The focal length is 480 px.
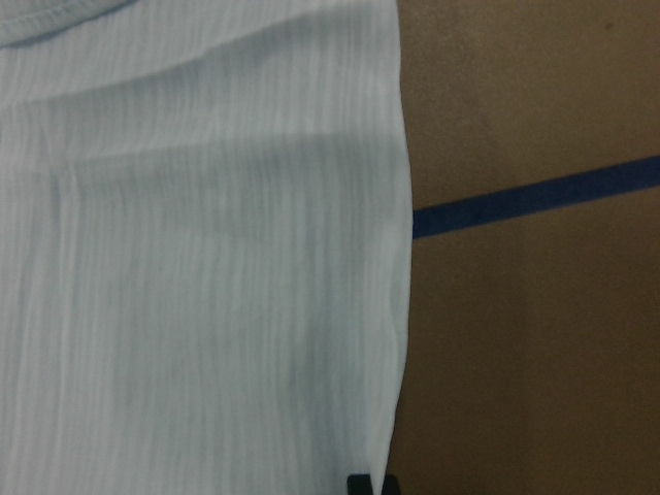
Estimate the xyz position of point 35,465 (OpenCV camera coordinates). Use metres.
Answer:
(-0.113, 0.084, 0.181)

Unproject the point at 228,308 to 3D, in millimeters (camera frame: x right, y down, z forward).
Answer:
(-38, 23, 174)

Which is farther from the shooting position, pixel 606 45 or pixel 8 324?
pixel 8 324

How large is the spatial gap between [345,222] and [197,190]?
2.26 inches

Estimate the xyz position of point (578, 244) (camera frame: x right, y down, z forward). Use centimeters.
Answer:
(8.4, 0.0, 16.2)

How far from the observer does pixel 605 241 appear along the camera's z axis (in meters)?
0.160

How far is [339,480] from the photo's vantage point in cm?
16.6

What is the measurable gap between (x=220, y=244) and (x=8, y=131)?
0.102m

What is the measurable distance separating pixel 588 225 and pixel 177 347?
151 millimetres

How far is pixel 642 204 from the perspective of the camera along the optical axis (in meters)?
0.160

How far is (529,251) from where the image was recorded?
6.44 inches

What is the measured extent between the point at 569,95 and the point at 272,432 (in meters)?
0.157

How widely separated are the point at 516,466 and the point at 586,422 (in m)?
0.028

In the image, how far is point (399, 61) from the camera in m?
0.173

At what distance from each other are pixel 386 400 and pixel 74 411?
0.117m

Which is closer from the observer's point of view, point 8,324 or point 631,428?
point 631,428

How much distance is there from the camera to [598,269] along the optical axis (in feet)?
0.526

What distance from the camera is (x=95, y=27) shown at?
190mm

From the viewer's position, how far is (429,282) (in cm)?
16.7

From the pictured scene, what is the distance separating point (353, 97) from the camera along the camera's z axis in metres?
0.174
